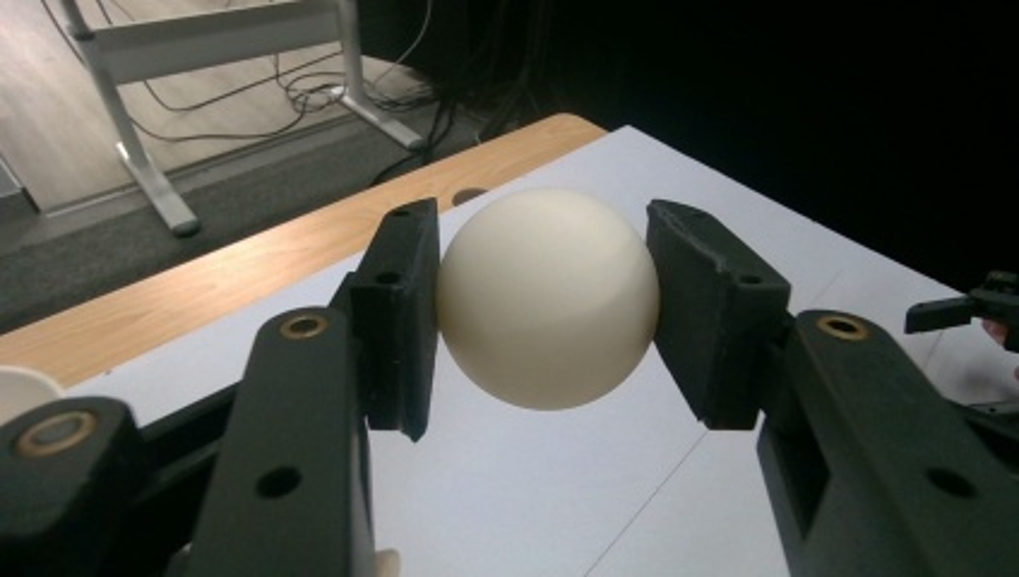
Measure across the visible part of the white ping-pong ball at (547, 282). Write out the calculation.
True size ≈ 4.5 cm
Edge pixels: (547, 191), (547, 409)
Apparent size = 409 − 191 = 218 px
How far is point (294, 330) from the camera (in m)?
0.077
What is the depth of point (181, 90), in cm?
205.7
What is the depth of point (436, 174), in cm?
59.5
